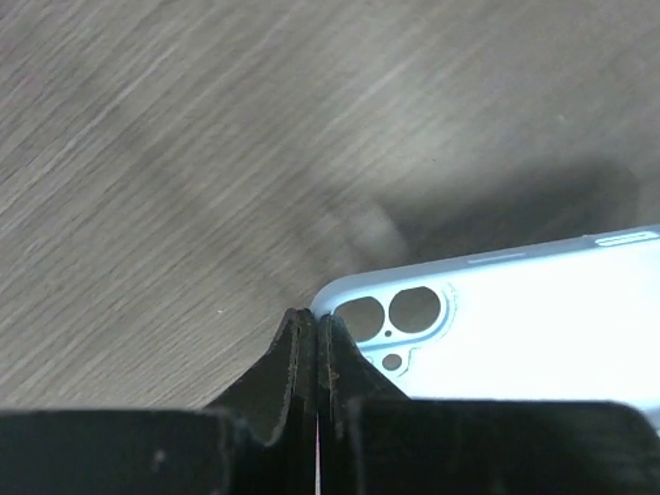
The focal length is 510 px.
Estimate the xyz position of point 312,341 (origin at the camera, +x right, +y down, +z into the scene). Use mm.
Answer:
(-4, 20, 111)

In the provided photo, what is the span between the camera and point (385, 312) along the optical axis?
0.158 m

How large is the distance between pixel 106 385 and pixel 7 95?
0.116 m

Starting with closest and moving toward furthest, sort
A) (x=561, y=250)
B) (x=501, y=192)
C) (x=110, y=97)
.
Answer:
(x=561, y=250) < (x=110, y=97) < (x=501, y=192)

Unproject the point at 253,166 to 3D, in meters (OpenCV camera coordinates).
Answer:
(-0.027, -0.028, 0.180)

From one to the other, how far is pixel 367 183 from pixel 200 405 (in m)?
0.118

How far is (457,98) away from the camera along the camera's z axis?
0.177 meters

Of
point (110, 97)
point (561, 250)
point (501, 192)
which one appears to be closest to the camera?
point (561, 250)

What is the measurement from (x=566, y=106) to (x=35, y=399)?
23.7 cm

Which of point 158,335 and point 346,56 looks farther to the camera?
point 158,335

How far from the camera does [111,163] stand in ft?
0.578

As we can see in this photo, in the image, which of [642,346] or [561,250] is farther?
[642,346]

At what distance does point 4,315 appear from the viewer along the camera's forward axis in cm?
19.4

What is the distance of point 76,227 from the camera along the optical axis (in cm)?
18.4

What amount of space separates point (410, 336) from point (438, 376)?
19 mm

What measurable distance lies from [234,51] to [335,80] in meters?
0.034

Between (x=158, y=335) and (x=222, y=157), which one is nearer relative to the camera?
(x=222, y=157)

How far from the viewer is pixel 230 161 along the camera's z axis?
0.588 feet

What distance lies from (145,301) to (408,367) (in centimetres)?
10.3

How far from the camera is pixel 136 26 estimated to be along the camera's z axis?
16.1 cm

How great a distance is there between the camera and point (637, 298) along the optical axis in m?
0.164

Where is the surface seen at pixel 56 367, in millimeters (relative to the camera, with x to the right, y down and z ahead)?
(-111, 49, 205)

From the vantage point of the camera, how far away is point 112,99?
169 millimetres
